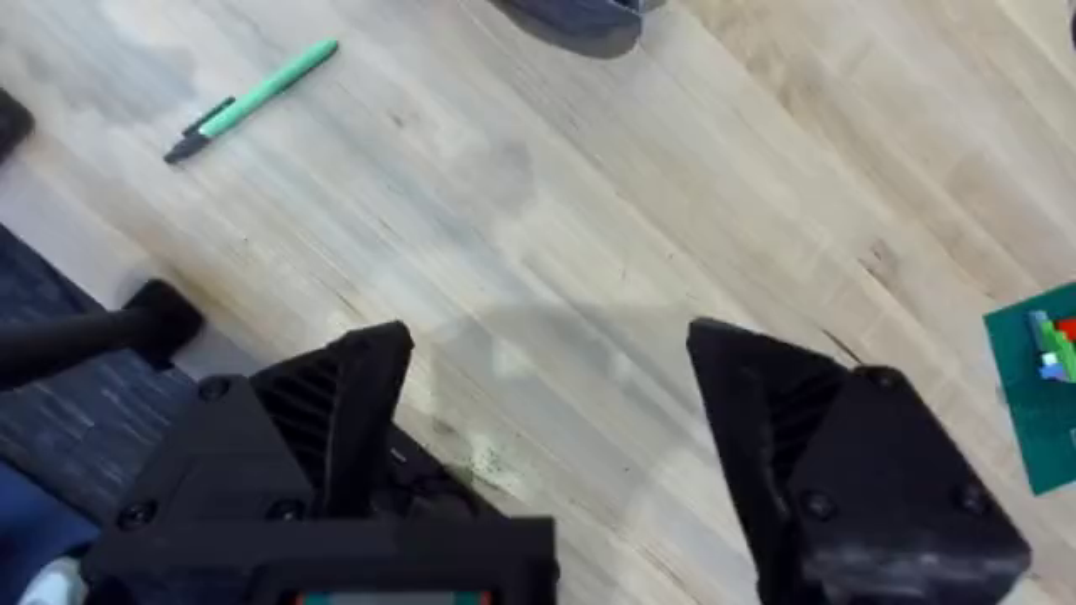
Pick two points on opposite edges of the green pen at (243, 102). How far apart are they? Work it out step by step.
Actual size ≈ 14.3 cm
Endpoints: (164, 159), (331, 40)
Size in the image = √((331 − 164)² + (159 − 40)²) = 205 px
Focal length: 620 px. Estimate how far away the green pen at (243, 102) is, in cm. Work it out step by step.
Distance = focal length × actual size ÷ size in the image = 620 × 14.3 ÷ 205 = 43.2 cm
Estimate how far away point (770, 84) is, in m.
0.473
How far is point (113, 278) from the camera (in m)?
0.435
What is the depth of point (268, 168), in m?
0.441
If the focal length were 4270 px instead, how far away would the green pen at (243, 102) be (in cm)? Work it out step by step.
Distance = focal length × actual size ÷ size in the image = 4270 × 14.3 ÷ 205 = 297.9 cm
